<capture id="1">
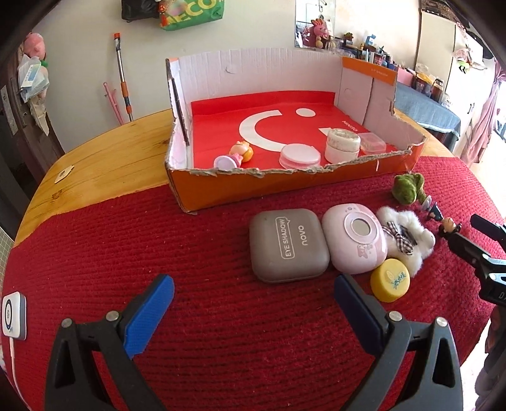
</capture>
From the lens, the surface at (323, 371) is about 80 mm away.
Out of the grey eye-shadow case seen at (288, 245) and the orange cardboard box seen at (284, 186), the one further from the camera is the orange cardboard box.
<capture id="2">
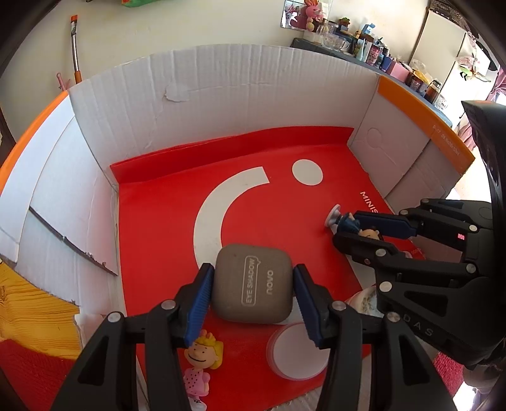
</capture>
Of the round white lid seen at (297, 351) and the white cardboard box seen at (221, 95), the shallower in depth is the round white lid.
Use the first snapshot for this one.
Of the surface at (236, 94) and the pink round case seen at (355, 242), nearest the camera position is the pink round case seen at (355, 242).
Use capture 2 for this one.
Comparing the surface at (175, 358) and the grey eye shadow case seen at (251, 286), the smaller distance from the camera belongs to the surface at (175, 358).
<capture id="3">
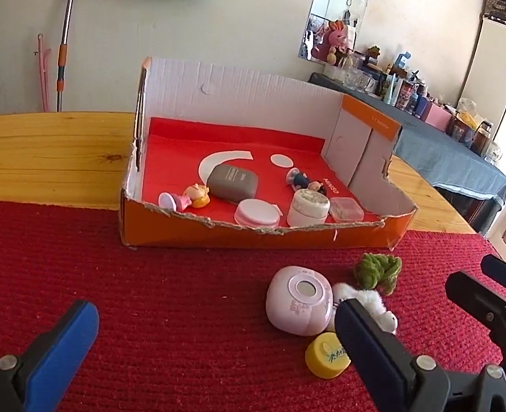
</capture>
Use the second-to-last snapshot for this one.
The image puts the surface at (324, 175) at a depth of 181 mm.
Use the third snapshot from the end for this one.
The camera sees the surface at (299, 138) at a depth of 217 mm.
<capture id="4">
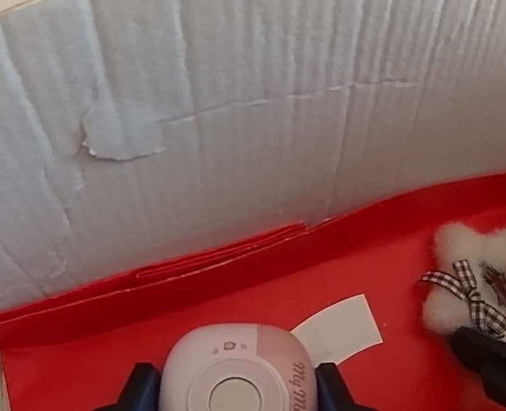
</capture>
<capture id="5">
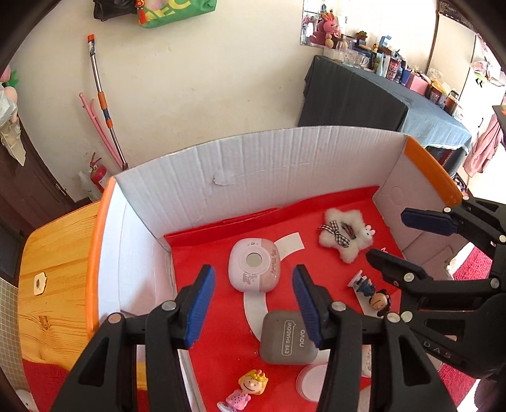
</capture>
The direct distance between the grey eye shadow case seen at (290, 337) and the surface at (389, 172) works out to 209 mm.
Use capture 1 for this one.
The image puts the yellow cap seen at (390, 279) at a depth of 100 mm.
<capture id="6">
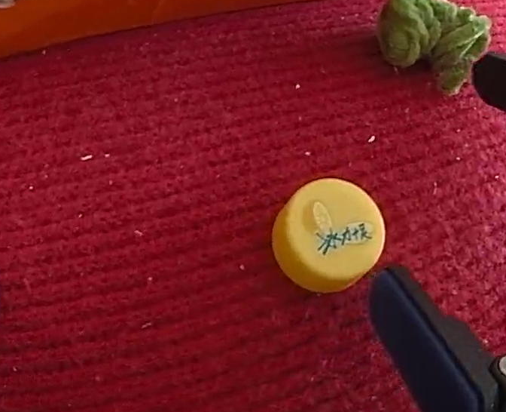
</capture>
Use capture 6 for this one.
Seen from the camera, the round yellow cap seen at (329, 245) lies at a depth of 118 mm.
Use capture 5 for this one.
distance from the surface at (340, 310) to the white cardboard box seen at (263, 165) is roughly 116 mm
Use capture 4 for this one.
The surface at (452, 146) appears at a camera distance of 121 mm.
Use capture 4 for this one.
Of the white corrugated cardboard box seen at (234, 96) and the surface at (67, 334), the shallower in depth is the white corrugated cardboard box seen at (234, 96).
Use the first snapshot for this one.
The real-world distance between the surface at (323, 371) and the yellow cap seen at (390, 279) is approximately 72 mm.
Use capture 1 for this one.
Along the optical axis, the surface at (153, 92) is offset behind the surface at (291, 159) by 711 mm.
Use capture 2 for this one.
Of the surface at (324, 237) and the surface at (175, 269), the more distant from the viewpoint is the surface at (324, 237).
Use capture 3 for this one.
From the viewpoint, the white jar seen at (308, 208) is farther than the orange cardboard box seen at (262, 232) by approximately 58 mm.
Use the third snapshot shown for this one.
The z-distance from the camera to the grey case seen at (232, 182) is 270 mm.
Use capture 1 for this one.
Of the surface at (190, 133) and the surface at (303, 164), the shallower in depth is the surface at (303, 164).
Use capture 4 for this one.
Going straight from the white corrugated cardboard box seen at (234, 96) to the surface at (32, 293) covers 80 mm.
